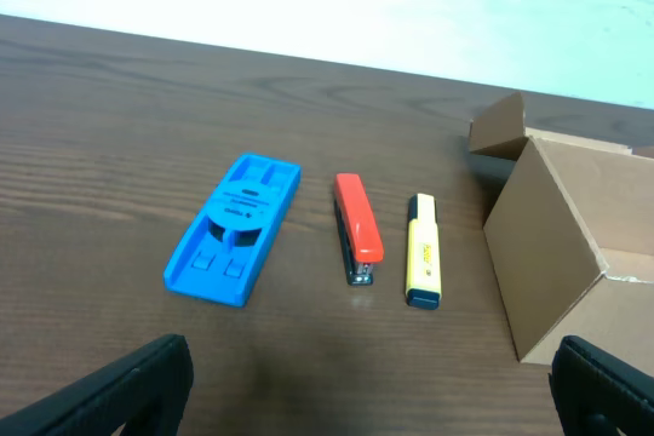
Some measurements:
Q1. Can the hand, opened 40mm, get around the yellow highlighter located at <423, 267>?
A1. Yes.

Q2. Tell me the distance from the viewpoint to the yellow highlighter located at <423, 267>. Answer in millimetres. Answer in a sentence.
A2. The z-distance from the camera to the yellow highlighter located at <423, 267> is 296mm.

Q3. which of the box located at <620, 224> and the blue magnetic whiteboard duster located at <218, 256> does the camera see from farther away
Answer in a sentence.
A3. Seen from the camera, of the box located at <620, 224> and the blue magnetic whiteboard duster located at <218, 256> the further one is the box.

